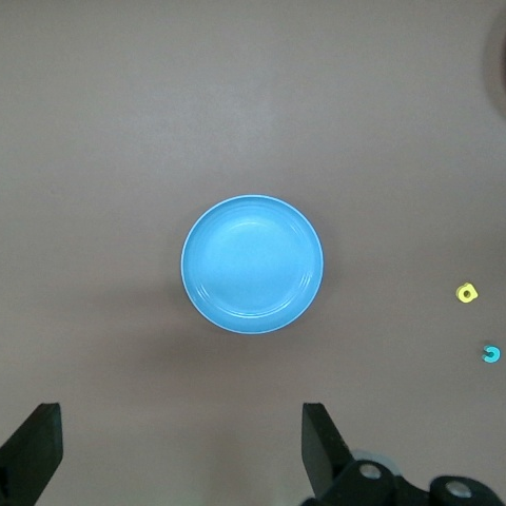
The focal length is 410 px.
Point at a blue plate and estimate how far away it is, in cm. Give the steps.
Position in the image: (251, 252)
Opposite edges: (181, 264), (323, 264)
Size in pixels = 323 − 181 = 142 px
True size ≈ 19.6 cm
Distance = focal length × true size / size in pixels = 410 × 19.6 / 142 = 56.6 cm
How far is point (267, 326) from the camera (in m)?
0.587
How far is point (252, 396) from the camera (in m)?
0.628
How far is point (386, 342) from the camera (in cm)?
60.9
